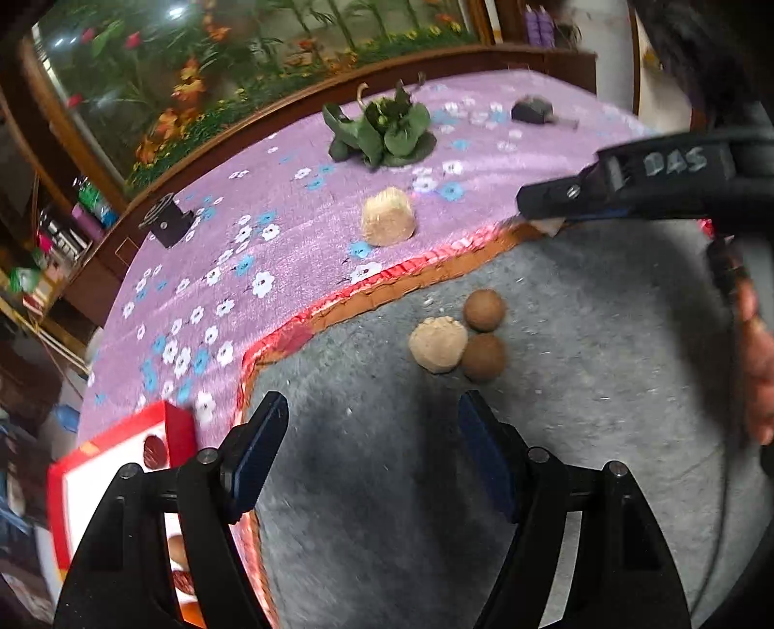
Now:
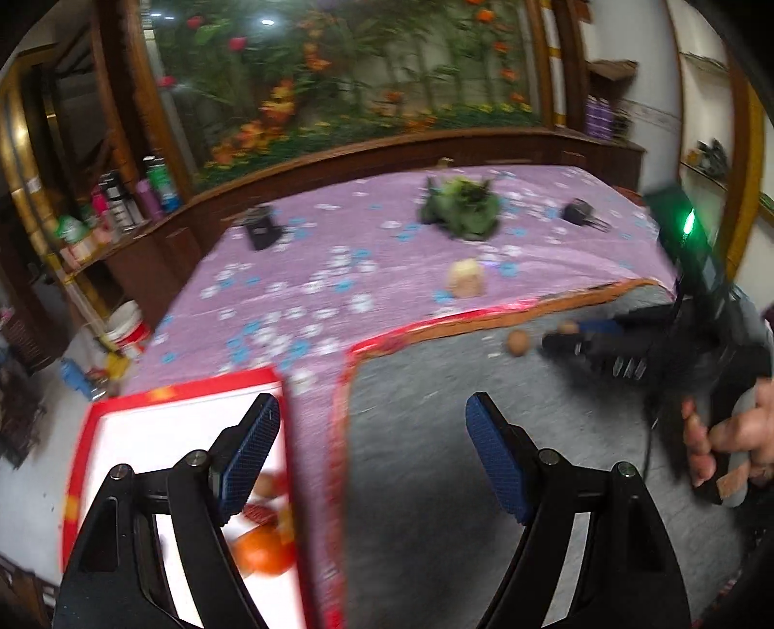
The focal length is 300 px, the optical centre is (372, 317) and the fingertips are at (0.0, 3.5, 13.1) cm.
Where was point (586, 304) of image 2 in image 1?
[570, 223]
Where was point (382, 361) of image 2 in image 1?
[281, 367]
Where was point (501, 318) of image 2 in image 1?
[444, 266]
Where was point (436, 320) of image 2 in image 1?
[349, 289]
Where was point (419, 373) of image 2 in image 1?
[333, 378]
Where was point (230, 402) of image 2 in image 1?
[137, 448]
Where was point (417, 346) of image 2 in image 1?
[326, 335]
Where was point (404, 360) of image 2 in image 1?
[311, 361]
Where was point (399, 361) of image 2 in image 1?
[304, 363]
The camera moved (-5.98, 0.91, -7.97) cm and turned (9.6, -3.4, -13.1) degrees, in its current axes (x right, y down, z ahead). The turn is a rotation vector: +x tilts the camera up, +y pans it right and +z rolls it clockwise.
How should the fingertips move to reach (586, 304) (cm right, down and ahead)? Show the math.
In image 1: (570, 223)
Lens distortion: too large to triangulate
Depth by eye ≈ 24.0 cm
Right of the camera ≈ 21.2 cm
Down from the camera ≈ -1.2 cm
From the fingertips = (right, down, depth) − fingertips = (21.2, -1.2, 24.0) − (0.0, 3.5, 13.1) = (21.2, -4.7, 10.9) cm
Between the fingers? no
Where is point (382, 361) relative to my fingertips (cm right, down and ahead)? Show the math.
In image 1: (281, 367)
Lens distortion: small
Without the rotation = (281, 367) rotated by (-9.6, 3.4, 13.1) degrees = (282, 398)
Parallax in x = 282 − 382 = -100 px
Pixels from centre = 282 − 372 = -90 px
Depth = (focal length × move right − pixels from centre × move ahead) ÷ parallax = (300 × (-5.98) − (-90) × (-7.97)) ÷ (-100) = (-1794 − 717.3) ÷ (-100) = -2511.3 ÷ (-100) = 25.1 cm
Right of the camera = (x − centre x) × depth ÷ focal length = (382 − 372) × 25.1 ÷ 300 = 0.8 cm
Down from the camera = (y − centre y) × depth ÷ focal length = (361 − 317) × 25.1 ÷ 300 = 3.7 cm
From the fingertips = (right, down, depth) − fingertips = (0.8, 3.7, 25.1) − (0.0, 3.5, 13.1) = (0.8, 0.2, 12.0) cm
Between the fingers? no
